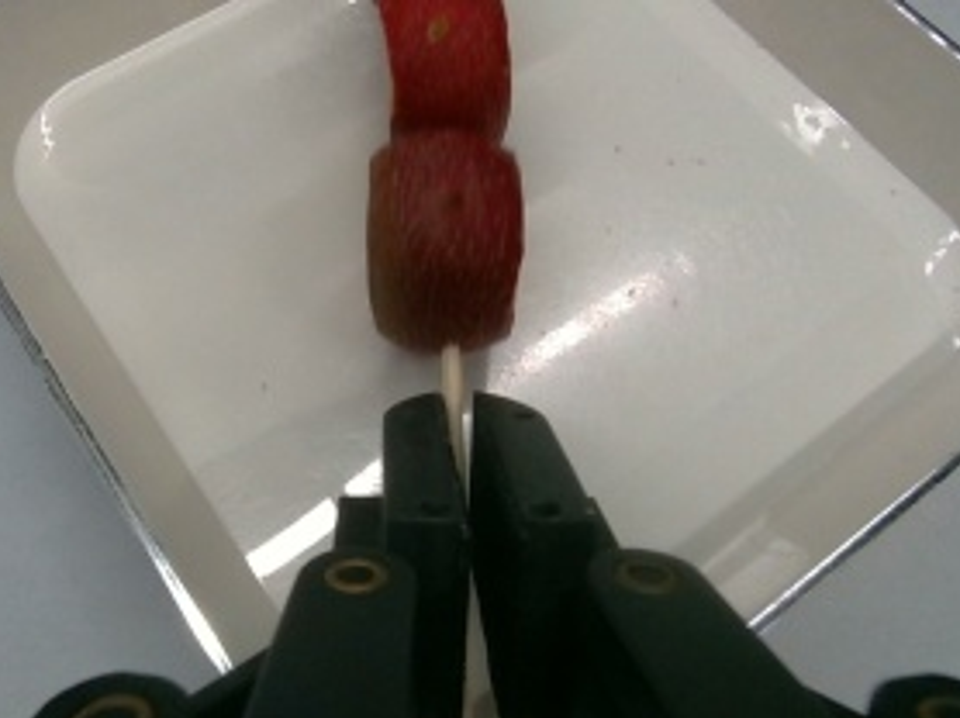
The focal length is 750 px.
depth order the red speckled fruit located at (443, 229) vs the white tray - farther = the white tray
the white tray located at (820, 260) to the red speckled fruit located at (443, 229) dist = 77mm
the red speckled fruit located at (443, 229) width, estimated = 21mm
